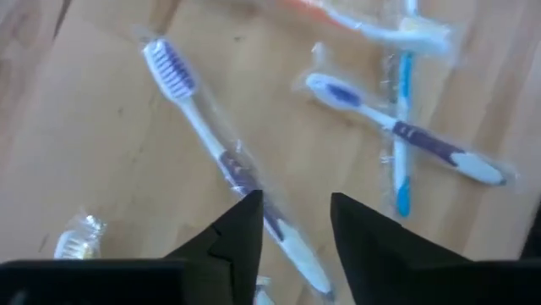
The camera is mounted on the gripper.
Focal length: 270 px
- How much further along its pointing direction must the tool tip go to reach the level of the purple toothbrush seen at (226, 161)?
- 4.6 cm
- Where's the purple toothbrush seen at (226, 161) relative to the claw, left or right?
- left
